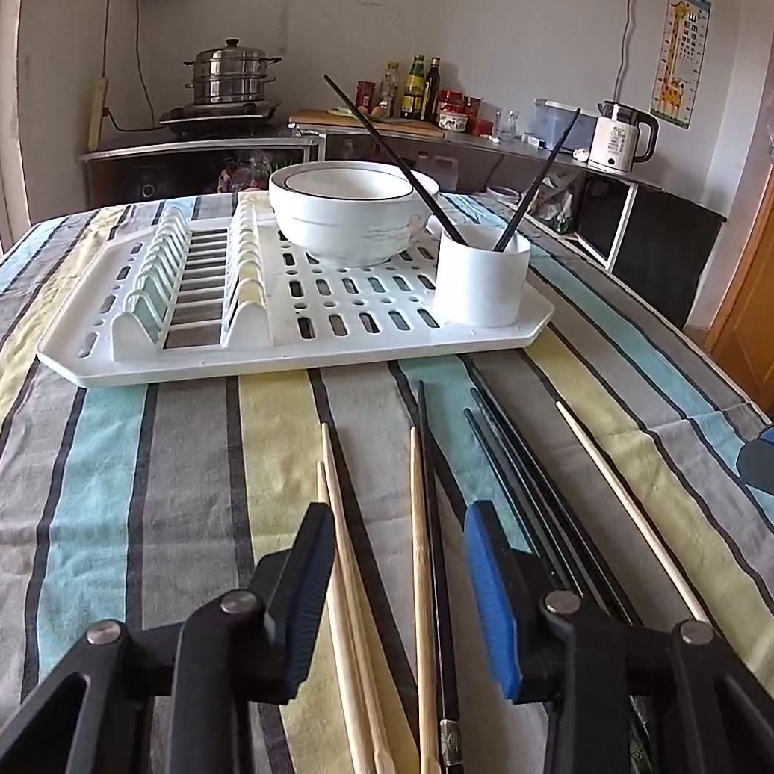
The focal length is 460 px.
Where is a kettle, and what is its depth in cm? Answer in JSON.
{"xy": [618, 129], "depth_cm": 113.0}
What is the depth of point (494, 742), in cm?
12.9
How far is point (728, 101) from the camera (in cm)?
134.4
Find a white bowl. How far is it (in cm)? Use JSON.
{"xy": [352, 214], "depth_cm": 33.5}
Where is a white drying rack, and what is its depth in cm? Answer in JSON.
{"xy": [207, 298], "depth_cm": 33.6}
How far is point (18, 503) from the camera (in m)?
0.172
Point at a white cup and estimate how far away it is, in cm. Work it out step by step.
Pixel: (480, 285)
Edge pixels: (437, 271), (525, 281)
Apparent span = √((525 − 437)² + (281 − 271)²) = 89 px
Actual span ≈ 6.5 cm
Depth = focal length × actual span ÷ apparent span = 460 × 6.5 ÷ 89 = 33.6 cm
